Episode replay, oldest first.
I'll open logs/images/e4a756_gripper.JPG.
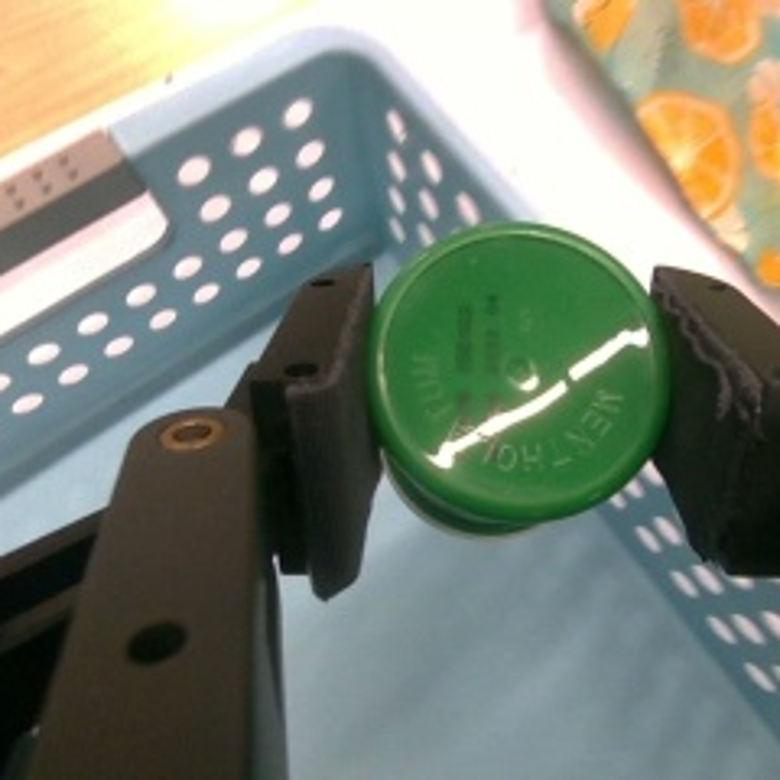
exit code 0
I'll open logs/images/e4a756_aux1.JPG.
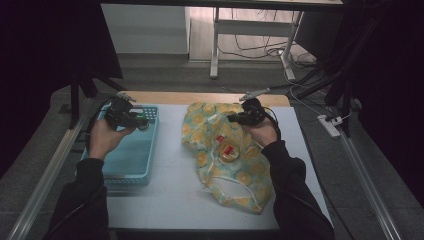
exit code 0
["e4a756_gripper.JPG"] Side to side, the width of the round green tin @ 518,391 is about 4.0cm.
